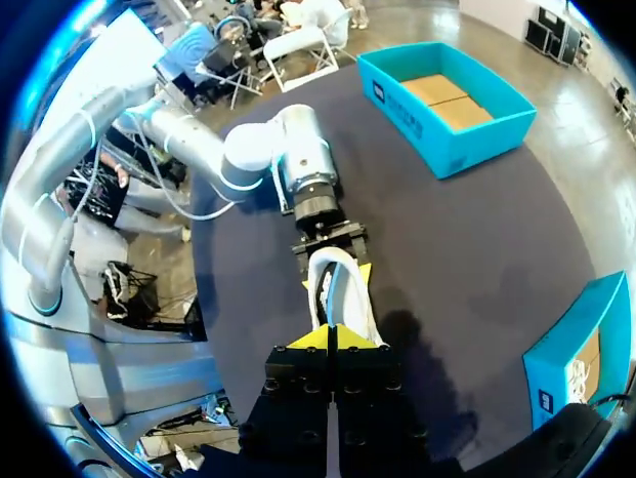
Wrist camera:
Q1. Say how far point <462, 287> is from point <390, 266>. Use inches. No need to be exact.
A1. 6 inches

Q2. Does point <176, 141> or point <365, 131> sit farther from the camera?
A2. Point <365, 131>

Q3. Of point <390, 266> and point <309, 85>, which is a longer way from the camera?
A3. Point <309, 85>

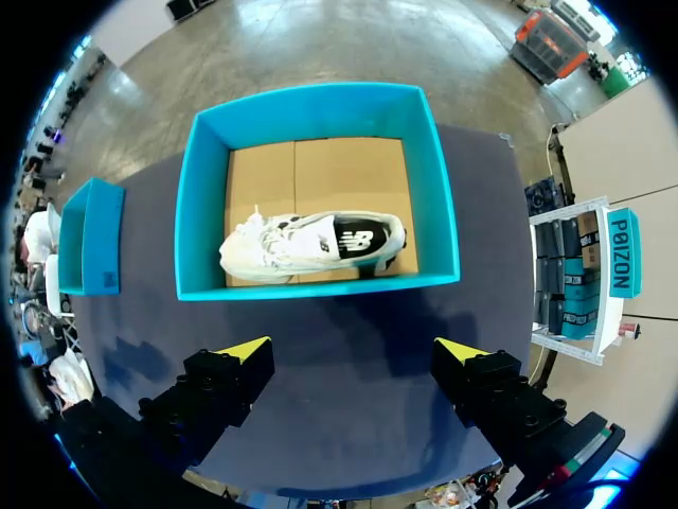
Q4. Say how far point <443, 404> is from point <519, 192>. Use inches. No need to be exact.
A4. 21 inches

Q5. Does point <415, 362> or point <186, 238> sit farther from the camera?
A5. Point <415, 362>

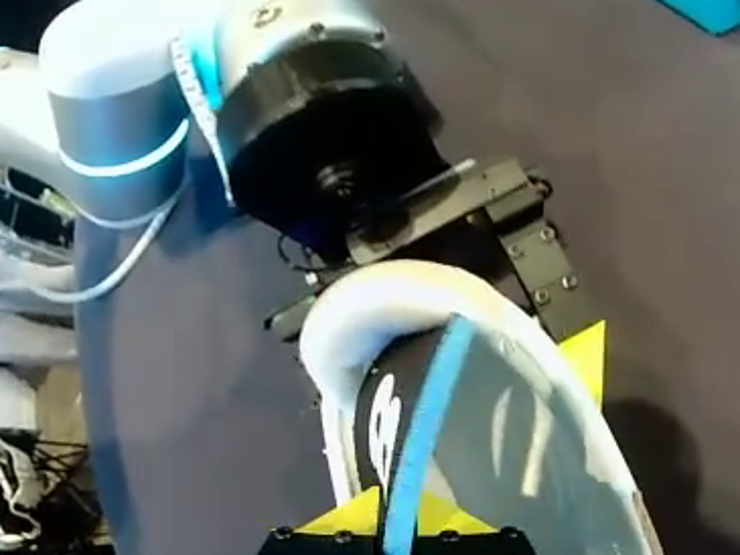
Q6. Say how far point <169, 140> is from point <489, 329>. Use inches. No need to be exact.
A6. 10 inches

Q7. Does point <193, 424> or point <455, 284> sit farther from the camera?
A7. Point <193, 424>

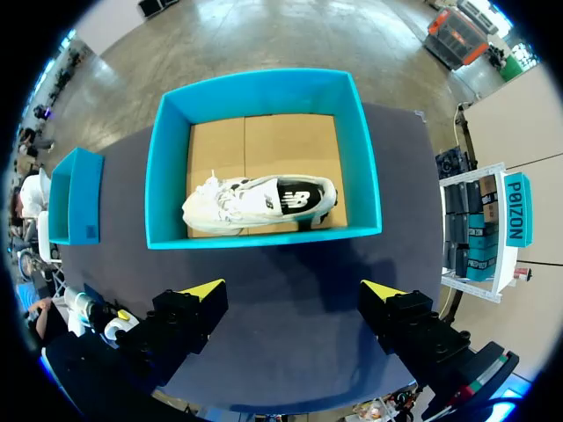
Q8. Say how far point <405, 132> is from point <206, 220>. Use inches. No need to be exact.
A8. 21 inches

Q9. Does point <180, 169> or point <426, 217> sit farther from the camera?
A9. Point <426, 217>

